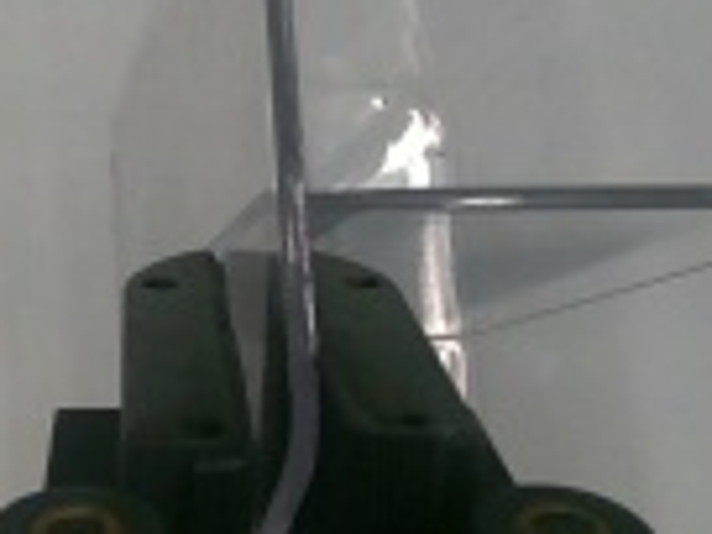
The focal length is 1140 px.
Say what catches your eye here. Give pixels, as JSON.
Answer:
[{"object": "box", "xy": [594, 39]}]

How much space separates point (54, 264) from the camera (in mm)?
206

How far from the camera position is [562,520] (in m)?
0.073

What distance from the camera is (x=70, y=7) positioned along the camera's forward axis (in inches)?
8.65

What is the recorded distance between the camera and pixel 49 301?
204mm

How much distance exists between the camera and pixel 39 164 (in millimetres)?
209

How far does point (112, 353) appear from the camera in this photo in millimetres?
206
